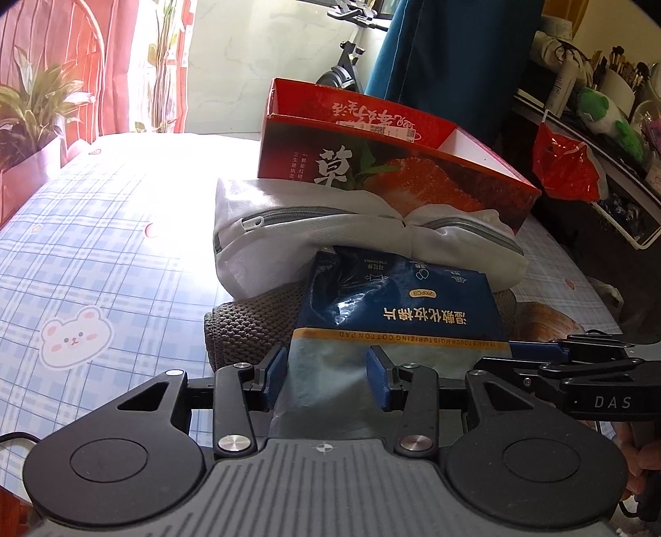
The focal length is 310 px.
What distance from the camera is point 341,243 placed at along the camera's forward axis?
208mm

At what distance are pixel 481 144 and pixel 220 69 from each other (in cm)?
184.8

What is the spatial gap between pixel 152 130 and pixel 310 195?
29.56 inches

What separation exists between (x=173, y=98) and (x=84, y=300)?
819 mm

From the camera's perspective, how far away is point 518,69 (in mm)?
424

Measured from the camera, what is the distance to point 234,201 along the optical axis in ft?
0.706

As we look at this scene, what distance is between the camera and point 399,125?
43.6 centimetres

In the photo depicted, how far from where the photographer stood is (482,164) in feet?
1.236

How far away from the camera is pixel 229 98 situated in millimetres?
1717

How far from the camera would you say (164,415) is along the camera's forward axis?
2.57 inches

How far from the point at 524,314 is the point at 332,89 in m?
0.388

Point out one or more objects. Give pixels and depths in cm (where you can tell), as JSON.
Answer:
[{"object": "white zipped mesh pouch", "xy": [289, 244]}, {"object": "folded grey knit cloth", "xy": [248, 326], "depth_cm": 18.2}, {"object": "red plastic bag", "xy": [566, 165], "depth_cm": 41.0}, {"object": "blue checked bed sheet", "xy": [103, 269], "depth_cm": 22.8}, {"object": "potted plant", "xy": [33, 108]}, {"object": "blue cotton pad bag", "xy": [397, 306], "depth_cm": 18.7}]

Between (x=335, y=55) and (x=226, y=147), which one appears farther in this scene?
(x=335, y=55)

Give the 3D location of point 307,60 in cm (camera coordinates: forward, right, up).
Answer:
(170.6, -12.4, 147.4)

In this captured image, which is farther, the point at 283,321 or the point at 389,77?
the point at 389,77

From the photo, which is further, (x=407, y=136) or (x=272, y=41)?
(x=272, y=41)

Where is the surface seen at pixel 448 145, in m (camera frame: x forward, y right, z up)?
(0.448, 0.203, 0.219)

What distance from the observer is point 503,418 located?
0.205 feet
